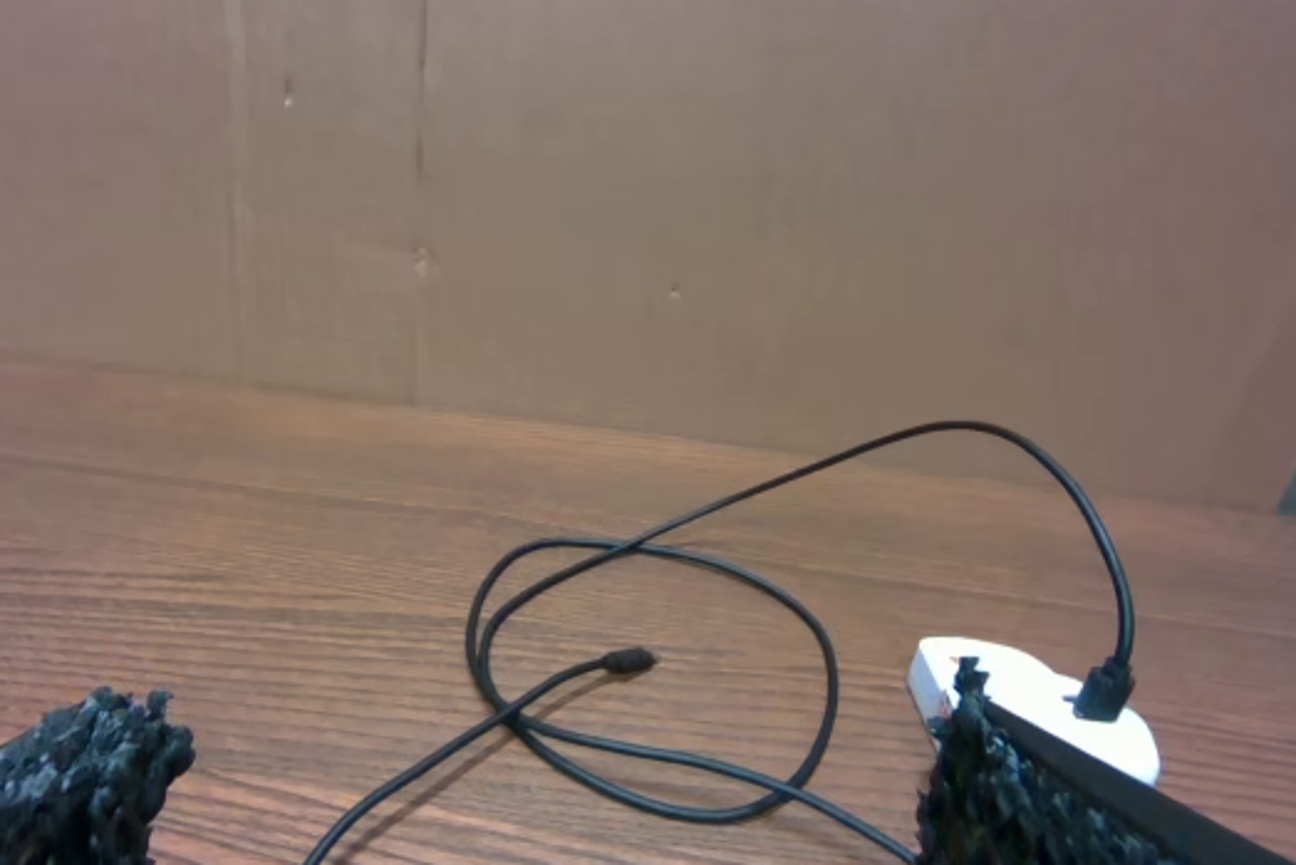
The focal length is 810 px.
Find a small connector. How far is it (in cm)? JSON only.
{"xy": [1111, 680], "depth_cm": 28.3}
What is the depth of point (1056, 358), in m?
0.575
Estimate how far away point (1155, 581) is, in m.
0.493
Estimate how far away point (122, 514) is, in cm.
46.9
